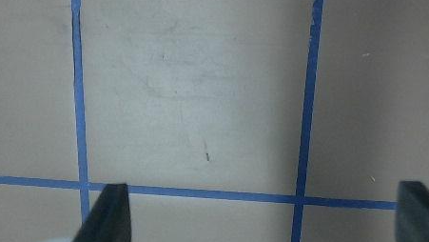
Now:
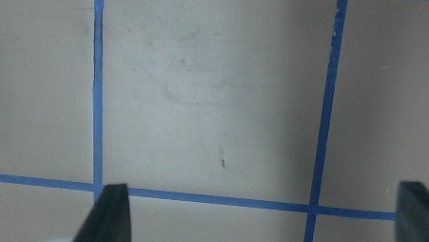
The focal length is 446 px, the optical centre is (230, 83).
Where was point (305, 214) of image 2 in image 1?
[292, 205]
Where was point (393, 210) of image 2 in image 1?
[381, 199]
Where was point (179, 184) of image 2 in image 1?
[164, 179]
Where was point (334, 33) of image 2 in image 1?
[312, 23]
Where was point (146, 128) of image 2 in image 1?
[128, 124]
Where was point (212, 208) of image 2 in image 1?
[199, 202]
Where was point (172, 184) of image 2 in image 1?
[158, 179]
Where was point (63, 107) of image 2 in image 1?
[45, 106]
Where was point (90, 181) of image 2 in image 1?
[76, 179]
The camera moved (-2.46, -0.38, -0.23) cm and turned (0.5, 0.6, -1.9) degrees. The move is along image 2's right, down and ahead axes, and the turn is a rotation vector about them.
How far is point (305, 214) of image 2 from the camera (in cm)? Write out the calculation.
In image 1: (292, 205)
Lens distortion: small
Without the rotation = (292, 205) rotated by (-0.5, -0.6, 1.9) degrees = (283, 211)
Disparity in x = 283 - 305 = -22 px
Pixels from centre = 283 - 230 = 53 px
Depth = (focal length * move right - pixels from centre * move ahead) / disparity = (446 * (-2.46) - 53 * (-0.23)) / (-22) = (-1097.16 - (-12.19)) / (-22) = -1084.97 / (-22) = 49.3 cm
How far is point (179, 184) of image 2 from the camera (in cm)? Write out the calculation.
In image 1: (164, 179)
Lens distortion: small
Without the rotation = (164, 179) rotated by (-0.5, -0.6, 1.9) degrees = (156, 181)
Disparity in x = 156 - 179 = -23 px
Pixels from centre = 156 - 230 = -74 px
Depth = (focal length * move right - pixels from centre * move ahead) / disparity = (446 * (-2.46) - (-74) * (-0.23)) / (-23) = (-1097.16 - 17.02) / (-23) = -1114.18 / (-23) = 48.4 cm
